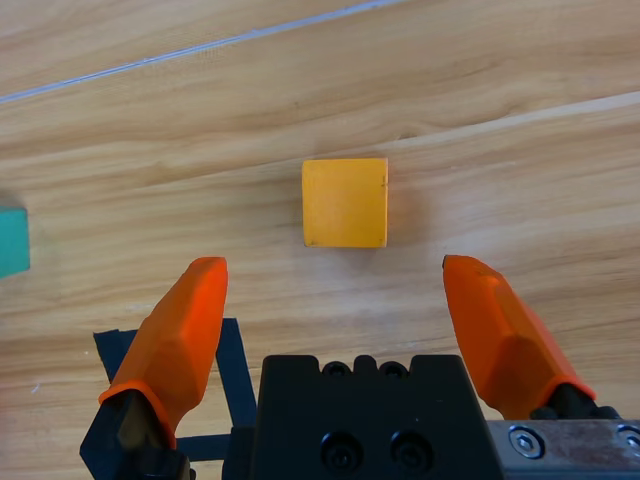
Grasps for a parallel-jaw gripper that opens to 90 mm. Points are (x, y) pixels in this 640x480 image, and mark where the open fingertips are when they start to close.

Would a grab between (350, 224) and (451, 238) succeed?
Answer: No

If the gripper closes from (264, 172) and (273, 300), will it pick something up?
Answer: No

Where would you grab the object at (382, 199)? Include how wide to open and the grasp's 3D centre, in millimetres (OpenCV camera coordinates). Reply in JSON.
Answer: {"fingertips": [[293, 198], [407, 196]], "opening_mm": 60, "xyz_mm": [15, -27, 205]}

